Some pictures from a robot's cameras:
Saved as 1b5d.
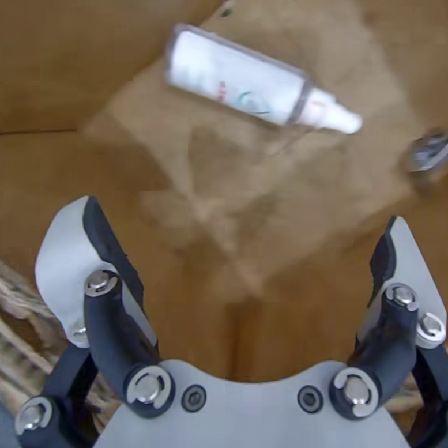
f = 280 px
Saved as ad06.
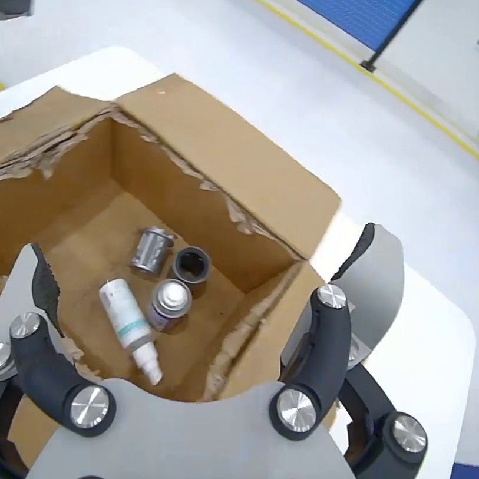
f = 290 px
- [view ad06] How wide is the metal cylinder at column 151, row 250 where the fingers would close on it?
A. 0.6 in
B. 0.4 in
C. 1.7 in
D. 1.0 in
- C
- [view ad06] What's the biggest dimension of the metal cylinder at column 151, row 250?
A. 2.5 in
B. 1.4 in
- A
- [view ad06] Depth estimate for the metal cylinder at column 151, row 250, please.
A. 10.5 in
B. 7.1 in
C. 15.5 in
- C
